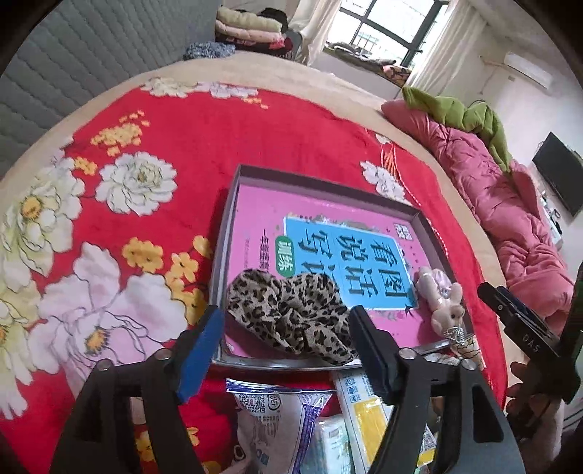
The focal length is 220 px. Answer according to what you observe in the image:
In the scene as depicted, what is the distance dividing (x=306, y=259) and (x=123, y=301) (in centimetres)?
18.4

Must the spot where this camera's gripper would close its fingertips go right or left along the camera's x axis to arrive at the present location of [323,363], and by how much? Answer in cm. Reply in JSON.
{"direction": "right", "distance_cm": 2.6}

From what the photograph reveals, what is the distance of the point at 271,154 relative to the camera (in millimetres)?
328

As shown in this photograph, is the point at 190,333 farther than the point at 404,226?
No

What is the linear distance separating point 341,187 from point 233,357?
0.252 meters

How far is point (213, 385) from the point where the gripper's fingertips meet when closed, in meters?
0.083

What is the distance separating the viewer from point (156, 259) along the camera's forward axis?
6.81 inches

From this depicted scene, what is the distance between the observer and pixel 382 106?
86.1 centimetres

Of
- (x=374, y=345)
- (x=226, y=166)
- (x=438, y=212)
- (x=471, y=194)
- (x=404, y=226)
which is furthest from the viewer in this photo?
(x=471, y=194)

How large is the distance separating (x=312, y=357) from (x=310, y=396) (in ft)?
0.101

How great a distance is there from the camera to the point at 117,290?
15.2 cm

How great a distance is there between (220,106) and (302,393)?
0.472m

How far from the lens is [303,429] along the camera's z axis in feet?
0.346

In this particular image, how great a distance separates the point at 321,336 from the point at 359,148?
434 millimetres

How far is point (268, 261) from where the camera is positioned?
8.62 inches

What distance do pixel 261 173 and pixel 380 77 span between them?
9.508 ft

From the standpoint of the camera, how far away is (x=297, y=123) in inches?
16.22

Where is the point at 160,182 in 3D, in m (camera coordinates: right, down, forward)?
(-0.147, -0.078, 0.223)

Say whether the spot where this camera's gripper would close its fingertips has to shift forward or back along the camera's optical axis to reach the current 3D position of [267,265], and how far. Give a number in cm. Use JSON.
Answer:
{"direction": "forward", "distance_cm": 8.5}

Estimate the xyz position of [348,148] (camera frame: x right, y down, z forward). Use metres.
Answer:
(0.126, -0.212, 0.424)

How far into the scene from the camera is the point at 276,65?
3.015 ft

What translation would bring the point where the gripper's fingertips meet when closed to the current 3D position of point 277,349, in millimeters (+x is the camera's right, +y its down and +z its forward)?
(-8, 40, 28)

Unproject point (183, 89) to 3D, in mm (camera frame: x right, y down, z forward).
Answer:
(-238, -365, 376)

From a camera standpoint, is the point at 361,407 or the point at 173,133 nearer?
the point at 361,407

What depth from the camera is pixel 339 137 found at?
439 mm

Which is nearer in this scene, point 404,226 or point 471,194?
point 404,226

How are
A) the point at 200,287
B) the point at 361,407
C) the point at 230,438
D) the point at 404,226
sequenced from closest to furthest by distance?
the point at 230,438
the point at 361,407
the point at 200,287
the point at 404,226
